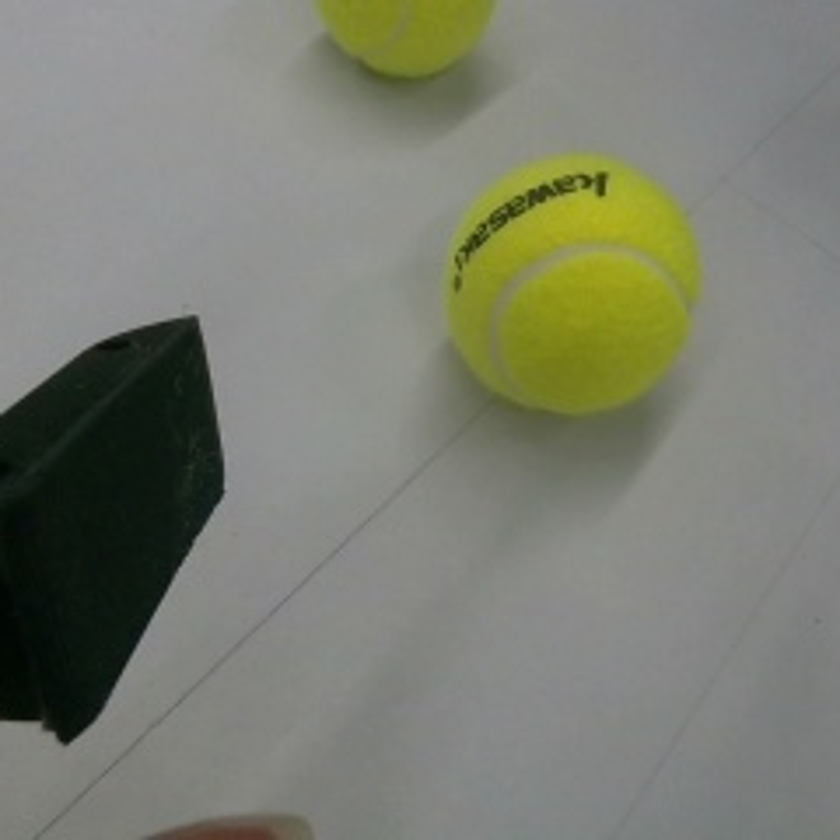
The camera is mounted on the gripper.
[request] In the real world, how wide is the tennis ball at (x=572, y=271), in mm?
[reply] About 59 mm
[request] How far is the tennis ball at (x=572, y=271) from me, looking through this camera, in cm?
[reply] About 17.2 cm
